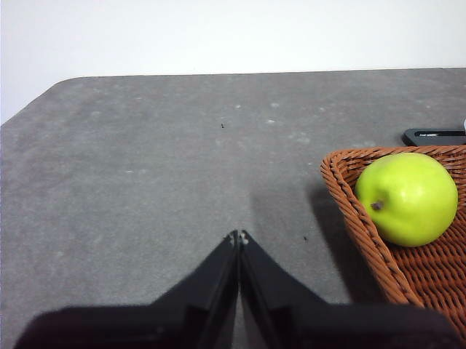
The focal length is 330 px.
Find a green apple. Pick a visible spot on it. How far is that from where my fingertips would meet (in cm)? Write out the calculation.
Where the fingertips would meet: pixel (238, 241), depth ≈ 13.3 cm
Green apple: pixel (407, 198), depth ≈ 23.6 cm
Forward = object depth - fingertip depth = 23.6 - 13.3 = 10.3 cm
Right of the fingertips ≈ 12.0 cm
Down from the fingertips ≈ -1.0 cm
Total distance = √(forward² + right² + down²) = √(10.3² + 12.0² + (-1.0)²) = 15.8 cm
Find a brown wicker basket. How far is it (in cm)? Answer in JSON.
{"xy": [364, 225], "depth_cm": 22.5}
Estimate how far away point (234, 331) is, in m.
0.229
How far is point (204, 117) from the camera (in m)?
0.546
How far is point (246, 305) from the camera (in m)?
0.107
